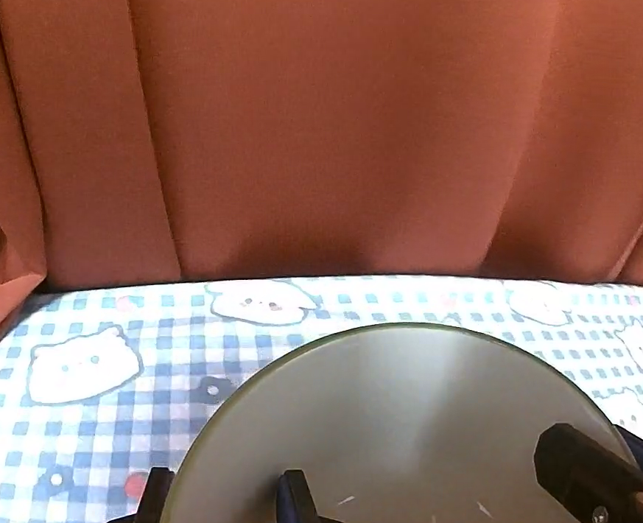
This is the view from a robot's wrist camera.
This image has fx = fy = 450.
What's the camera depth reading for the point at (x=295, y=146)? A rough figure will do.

Roughly 38 centimeters.

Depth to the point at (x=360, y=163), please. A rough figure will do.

41 centimeters.

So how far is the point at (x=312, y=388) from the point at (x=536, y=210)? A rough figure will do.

About 46 centimeters, straight-line.

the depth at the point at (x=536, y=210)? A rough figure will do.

Estimated at 48 centimeters.

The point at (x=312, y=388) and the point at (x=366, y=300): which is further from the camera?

That's the point at (x=366, y=300).

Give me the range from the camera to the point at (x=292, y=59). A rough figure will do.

Somewhere near 33 centimeters.

